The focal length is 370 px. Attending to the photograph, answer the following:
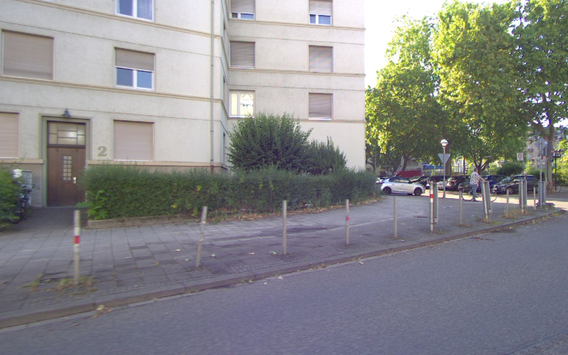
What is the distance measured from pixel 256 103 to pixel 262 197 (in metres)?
12.3

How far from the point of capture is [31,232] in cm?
883

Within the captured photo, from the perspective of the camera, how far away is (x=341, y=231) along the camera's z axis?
860 cm

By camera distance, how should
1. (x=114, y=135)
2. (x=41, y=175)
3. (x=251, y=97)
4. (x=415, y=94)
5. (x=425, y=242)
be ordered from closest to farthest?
(x=425, y=242), (x=41, y=175), (x=114, y=135), (x=251, y=97), (x=415, y=94)

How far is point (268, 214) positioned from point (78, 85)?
32.9 ft

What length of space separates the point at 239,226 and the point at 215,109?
389 inches

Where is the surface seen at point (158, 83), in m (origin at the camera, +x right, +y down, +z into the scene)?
(-5.61, -4.07, 17.03)

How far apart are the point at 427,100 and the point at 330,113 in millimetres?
24879

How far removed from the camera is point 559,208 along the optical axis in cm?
1355

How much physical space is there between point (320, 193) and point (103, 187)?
760 cm

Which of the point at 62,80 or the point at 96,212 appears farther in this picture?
the point at 62,80

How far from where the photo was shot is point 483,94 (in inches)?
984

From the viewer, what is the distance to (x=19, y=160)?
14.9 metres

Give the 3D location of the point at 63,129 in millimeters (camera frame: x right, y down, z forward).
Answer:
(-8980, -1913, 15877)

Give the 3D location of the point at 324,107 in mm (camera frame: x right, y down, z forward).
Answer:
(2676, -4481, 24140)

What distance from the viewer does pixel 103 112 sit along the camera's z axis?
16.1m

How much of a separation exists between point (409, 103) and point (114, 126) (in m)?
38.1

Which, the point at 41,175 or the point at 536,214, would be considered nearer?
the point at 536,214

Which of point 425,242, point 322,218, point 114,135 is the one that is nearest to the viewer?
point 425,242

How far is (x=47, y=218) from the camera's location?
11.1 m

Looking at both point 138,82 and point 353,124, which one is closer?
point 138,82

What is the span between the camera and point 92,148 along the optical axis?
15.9 m

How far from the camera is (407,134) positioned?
5059cm
